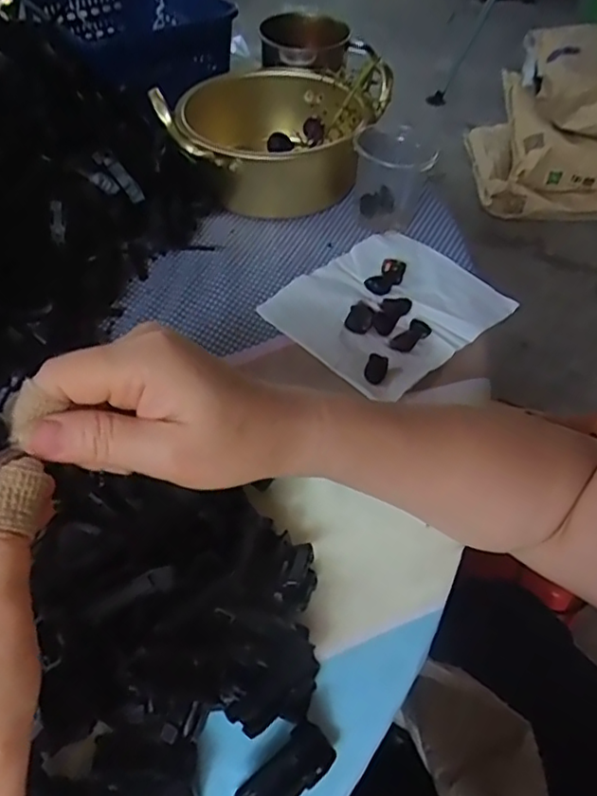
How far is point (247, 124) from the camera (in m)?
0.519
